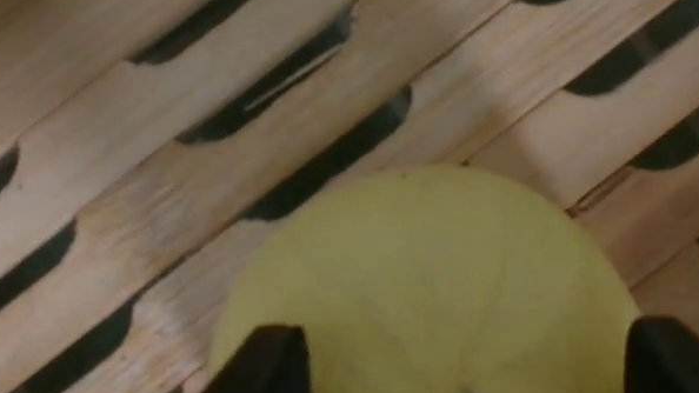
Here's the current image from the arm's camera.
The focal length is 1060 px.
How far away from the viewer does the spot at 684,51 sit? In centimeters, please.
Estimated at 15.6 centimeters.
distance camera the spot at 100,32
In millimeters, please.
Roughly 159 millimeters.
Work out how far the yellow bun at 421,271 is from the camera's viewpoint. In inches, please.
Somewhere near 5.1 inches.
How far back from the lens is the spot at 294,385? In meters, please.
Around 0.109 meters.
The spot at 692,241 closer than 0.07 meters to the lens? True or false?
false
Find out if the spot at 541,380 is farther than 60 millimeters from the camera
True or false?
true
